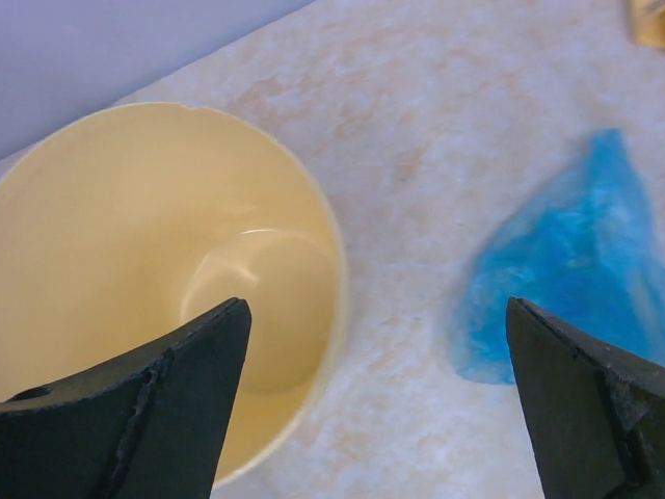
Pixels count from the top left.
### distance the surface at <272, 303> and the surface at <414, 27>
375mm

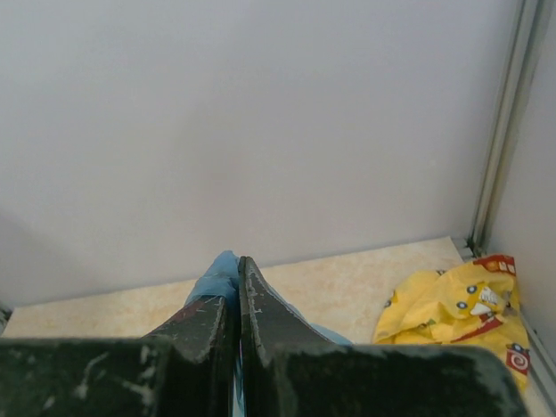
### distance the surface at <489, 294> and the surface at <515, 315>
69mm

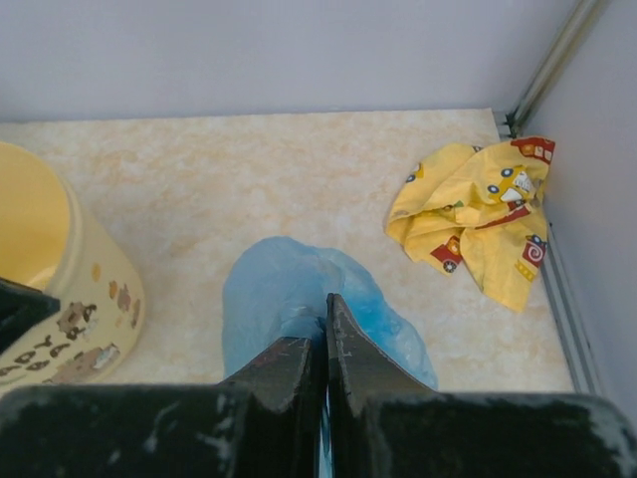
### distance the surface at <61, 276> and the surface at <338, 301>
336mm

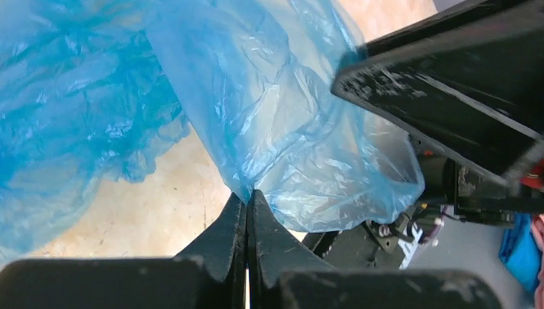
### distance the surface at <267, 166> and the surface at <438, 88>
77mm

